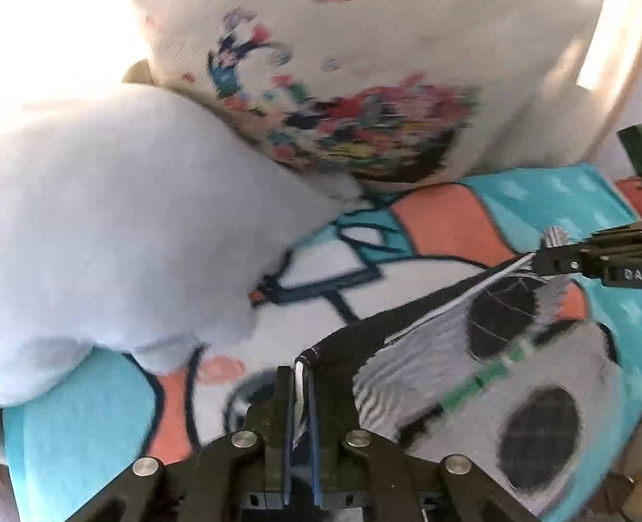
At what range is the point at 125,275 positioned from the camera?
0.151 m

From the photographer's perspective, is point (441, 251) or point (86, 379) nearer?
point (86, 379)

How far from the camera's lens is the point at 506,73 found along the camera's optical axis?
0.173 metres

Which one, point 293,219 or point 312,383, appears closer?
point 312,383

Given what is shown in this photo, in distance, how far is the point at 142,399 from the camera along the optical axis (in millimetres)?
205

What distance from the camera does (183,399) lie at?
21.1 centimetres

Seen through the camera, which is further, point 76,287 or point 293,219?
point 293,219

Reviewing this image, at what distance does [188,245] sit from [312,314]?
4.97 inches

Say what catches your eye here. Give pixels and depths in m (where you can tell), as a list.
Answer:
- pants [427, 354]
- large white plush toy [70, 255]: 0.127 m
- flower-print pillow [356, 56]: 0.148 m

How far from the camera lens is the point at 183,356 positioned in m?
0.228

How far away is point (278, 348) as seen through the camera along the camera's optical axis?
24.5cm

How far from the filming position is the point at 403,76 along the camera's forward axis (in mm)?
163

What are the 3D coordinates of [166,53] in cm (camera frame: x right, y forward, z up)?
(-8.5, 14.0, 12.3)

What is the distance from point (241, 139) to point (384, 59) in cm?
11.1

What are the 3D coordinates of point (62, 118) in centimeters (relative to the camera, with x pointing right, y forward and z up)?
(-13.6, 11.7, 8.2)

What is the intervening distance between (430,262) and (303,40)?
236 millimetres

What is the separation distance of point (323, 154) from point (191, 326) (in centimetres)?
16.1

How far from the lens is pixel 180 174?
159mm
